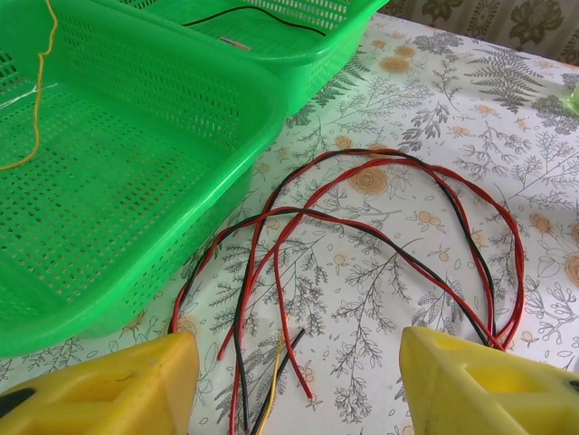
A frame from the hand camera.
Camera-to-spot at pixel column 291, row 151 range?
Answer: Approx. 37.0 centimeters.
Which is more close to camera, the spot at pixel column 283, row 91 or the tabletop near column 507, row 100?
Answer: The spot at pixel column 283, row 91.
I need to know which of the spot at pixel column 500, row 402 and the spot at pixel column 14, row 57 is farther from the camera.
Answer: The spot at pixel column 14, row 57.
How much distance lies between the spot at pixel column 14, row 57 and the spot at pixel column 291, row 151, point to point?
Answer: Approx. 32.9 centimeters.
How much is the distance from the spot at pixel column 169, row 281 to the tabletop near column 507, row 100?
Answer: Approx. 44.0 centimeters.
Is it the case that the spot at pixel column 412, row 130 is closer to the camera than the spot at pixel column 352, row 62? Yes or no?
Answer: Yes.
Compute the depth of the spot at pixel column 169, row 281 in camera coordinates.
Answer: Approx. 28.0 centimeters.
